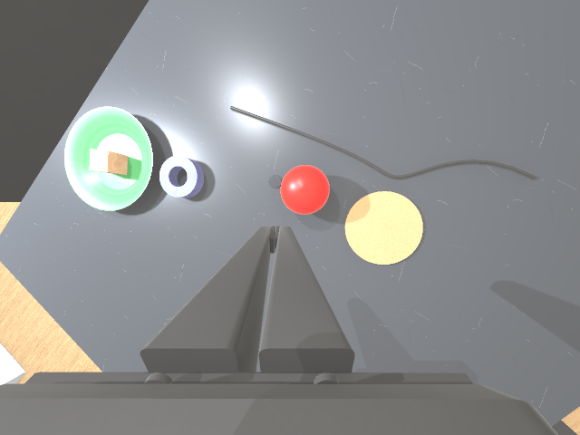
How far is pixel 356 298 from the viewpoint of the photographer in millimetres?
305

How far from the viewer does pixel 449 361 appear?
0.290 meters

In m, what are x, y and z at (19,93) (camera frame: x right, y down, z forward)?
(-0.533, -0.244, 0.402)

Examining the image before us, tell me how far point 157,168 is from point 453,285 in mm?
488

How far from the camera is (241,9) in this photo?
0.307 meters

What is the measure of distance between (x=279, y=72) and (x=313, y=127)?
9.7cm

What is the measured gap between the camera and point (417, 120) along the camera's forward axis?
0.280 m

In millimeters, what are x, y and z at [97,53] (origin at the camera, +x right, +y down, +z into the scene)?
(-422, -361, 447)

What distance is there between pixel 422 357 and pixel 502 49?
1.402ft

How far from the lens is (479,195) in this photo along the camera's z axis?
27.4cm

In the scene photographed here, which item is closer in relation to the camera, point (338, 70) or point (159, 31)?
point (338, 70)

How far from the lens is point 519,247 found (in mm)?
270

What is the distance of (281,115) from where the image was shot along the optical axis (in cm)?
30.7

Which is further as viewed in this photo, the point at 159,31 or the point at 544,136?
the point at 159,31

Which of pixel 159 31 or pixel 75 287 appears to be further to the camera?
pixel 75 287

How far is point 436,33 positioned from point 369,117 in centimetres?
13.3

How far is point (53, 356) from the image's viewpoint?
151.0cm

